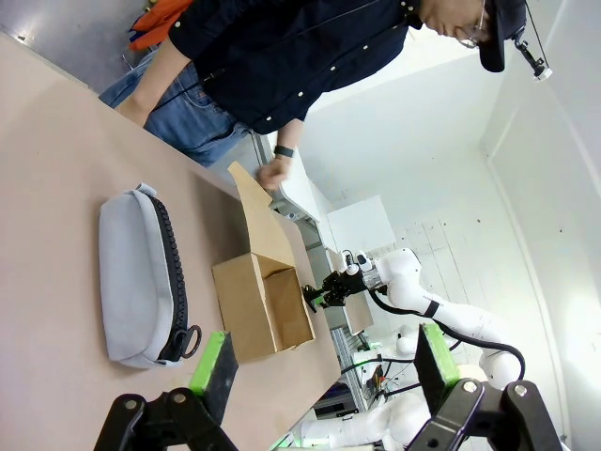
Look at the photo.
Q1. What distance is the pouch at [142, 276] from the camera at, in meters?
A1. Somewhere near 0.3 m.

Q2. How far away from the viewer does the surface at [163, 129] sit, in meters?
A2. Its depth is about 0.7 m.

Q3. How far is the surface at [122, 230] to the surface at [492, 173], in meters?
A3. My estimate is 3.7 m.

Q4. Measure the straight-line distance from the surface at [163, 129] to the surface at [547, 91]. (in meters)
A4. Looks like 2.4 m.

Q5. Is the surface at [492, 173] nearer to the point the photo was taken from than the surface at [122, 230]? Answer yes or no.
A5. No

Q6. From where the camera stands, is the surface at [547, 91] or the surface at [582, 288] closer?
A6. The surface at [547, 91], I think.

